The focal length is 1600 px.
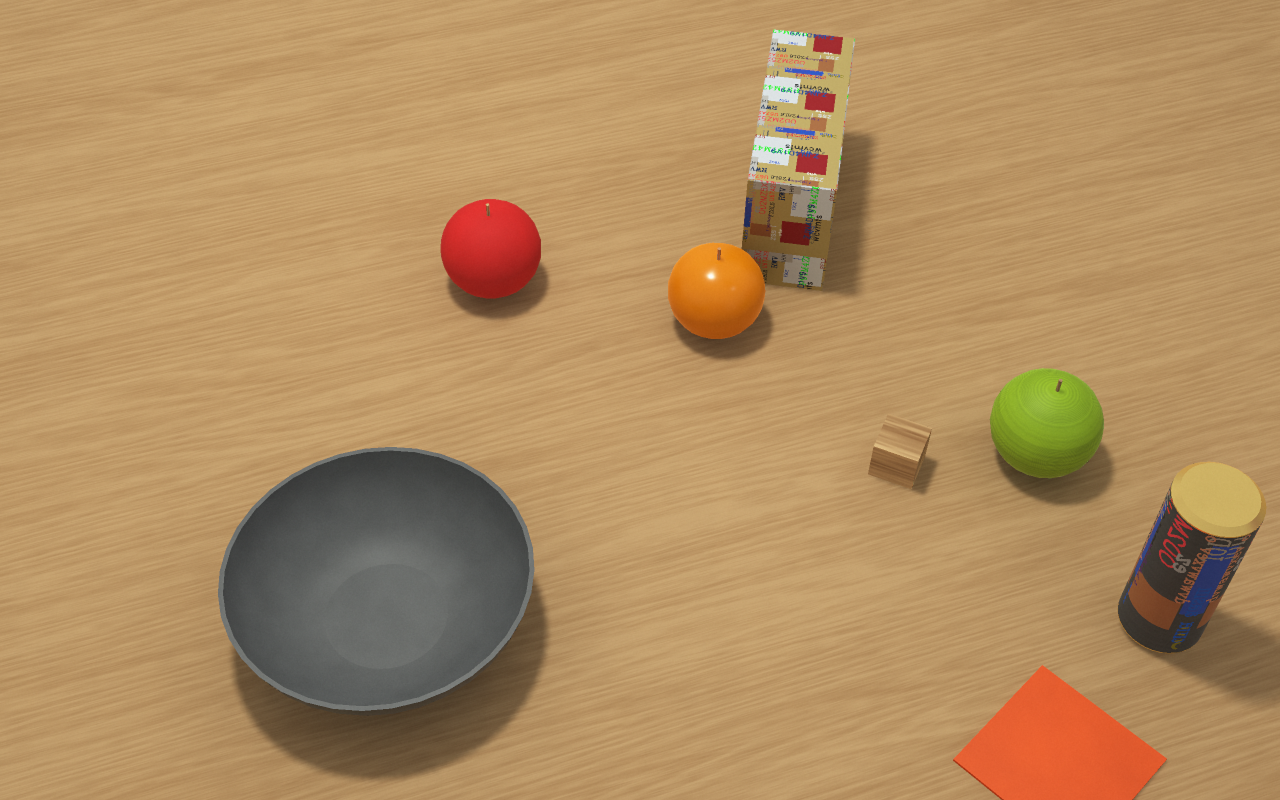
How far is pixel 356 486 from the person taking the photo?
1.031 meters

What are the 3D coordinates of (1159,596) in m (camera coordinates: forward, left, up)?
(0.956, -0.310, -0.117)

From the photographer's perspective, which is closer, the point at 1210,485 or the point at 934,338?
the point at 1210,485

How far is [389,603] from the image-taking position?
100.8cm

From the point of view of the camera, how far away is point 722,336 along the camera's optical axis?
1.136 m

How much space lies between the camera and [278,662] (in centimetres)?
96.0

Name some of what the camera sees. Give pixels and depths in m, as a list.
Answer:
- box [797, 157]: 1.133 m
- can [1190, 556]: 0.917 m

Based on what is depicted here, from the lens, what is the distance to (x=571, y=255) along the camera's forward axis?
1.211 meters

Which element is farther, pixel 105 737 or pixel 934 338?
pixel 934 338

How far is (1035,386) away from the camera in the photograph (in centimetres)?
104.8

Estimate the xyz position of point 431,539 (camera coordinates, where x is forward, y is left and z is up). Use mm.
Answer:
(1032, 134, -90)

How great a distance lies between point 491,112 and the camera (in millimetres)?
1315

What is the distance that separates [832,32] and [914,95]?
0.340 feet

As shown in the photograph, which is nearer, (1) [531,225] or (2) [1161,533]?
(2) [1161,533]

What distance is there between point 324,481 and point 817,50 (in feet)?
1.630

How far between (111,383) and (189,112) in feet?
0.951

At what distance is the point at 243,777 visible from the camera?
93.6 centimetres

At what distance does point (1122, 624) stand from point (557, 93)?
2.076 feet
